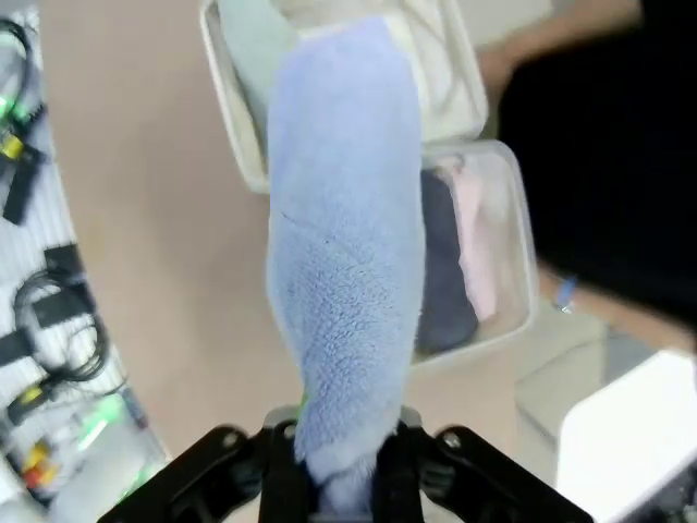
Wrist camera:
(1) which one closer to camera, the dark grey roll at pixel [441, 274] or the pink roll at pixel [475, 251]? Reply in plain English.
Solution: The closer one is the dark grey roll.
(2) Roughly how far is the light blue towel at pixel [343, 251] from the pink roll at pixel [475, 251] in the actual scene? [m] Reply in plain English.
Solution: It comes to 0.408 m.
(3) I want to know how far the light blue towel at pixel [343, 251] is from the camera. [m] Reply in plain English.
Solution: About 0.115 m from the camera.
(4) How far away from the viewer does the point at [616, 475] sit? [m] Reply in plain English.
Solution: About 0.790 m from the camera.
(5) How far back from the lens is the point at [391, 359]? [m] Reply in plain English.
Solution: I'd say 0.107 m.
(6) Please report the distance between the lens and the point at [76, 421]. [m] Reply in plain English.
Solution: Roughly 0.626 m.
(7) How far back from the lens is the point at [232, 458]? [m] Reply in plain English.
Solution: It's 0.093 m away.
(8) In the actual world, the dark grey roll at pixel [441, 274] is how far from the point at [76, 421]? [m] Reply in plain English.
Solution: Best guess: 0.746 m.
